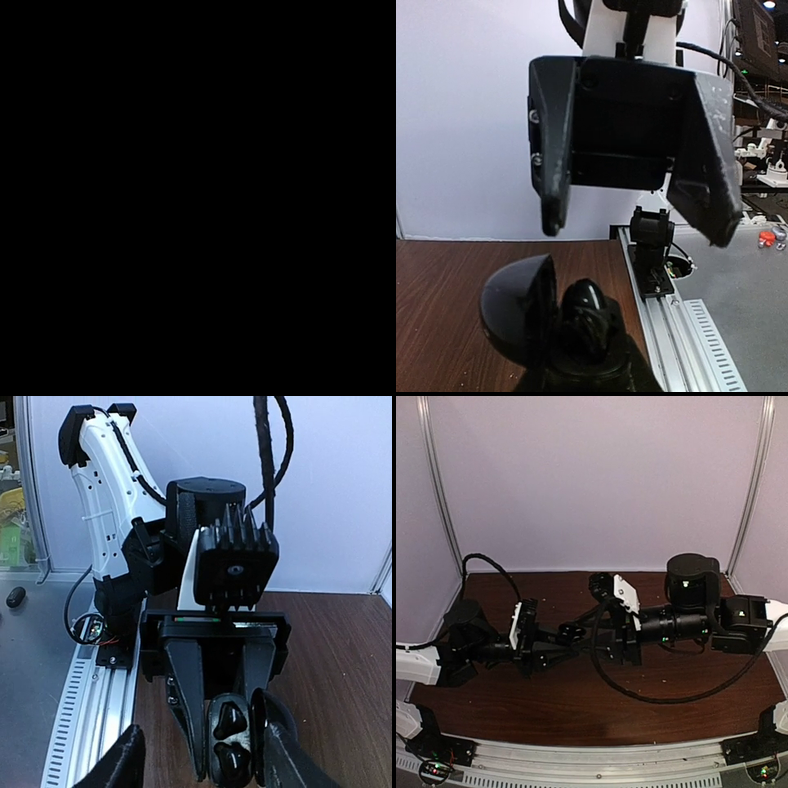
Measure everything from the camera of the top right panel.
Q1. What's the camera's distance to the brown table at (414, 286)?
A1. 0.510 m

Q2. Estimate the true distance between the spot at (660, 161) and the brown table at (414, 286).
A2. 0.612 m

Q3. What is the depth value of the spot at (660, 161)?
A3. 0.140 m

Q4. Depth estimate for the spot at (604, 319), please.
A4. 0.072 m

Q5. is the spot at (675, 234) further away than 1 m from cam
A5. no

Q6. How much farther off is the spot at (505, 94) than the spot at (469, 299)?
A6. 0.171 m

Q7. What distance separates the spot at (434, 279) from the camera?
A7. 0.538 m

